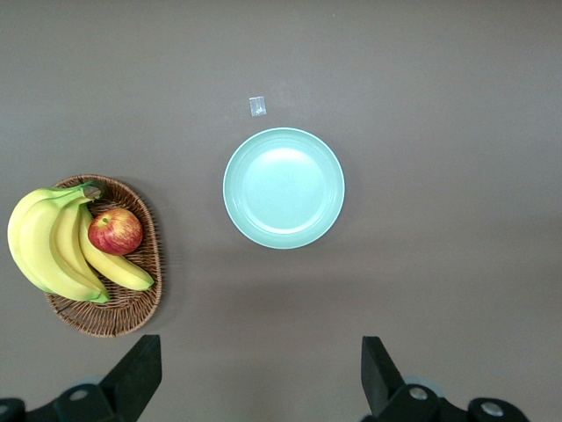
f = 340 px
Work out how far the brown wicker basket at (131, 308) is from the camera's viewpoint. ~23.5 in
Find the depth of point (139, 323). ~23.0 in
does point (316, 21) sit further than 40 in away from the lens no
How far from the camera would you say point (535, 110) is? ~21.8 in
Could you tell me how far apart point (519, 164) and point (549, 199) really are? ~3.1 in
